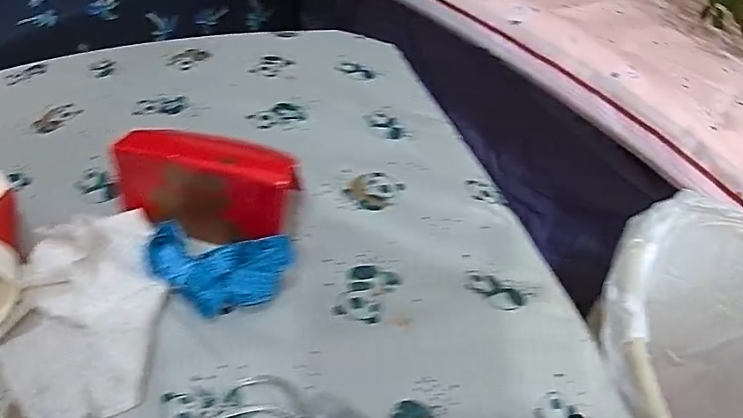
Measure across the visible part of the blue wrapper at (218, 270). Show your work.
Actual span ≈ 3.2 cm
Endpoints: (214, 317), (221, 245)
Span in the image = √((221 − 214)² + (317 − 245)²) = 72 px
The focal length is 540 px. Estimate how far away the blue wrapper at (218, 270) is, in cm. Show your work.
Depth = focal length × actual span ÷ span in the image = 540 × 3.2 ÷ 72 = 24.0 cm
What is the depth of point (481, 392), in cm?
23.3
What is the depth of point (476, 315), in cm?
26.0
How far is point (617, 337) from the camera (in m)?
0.26
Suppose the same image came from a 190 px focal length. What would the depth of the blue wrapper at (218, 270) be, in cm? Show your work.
Depth = focal length × actual span ÷ span in the image = 190 × 3.2 ÷ 72 = 8.4 cm
